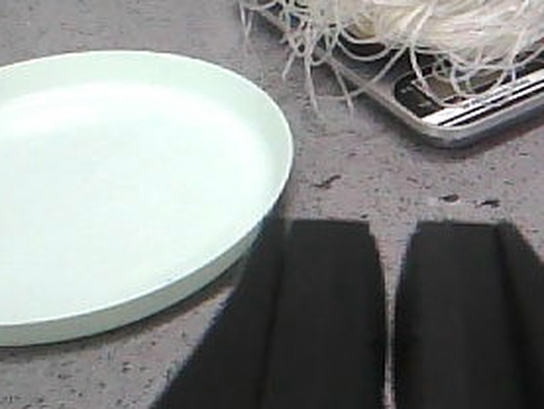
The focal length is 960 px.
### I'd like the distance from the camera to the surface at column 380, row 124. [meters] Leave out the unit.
0.452

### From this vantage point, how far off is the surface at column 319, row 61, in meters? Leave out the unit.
0.493

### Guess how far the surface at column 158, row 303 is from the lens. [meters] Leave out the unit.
0.350

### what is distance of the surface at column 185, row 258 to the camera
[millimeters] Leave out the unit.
381

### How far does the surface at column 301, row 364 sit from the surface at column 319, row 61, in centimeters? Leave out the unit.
41.3

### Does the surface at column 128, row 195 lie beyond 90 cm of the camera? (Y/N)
N.

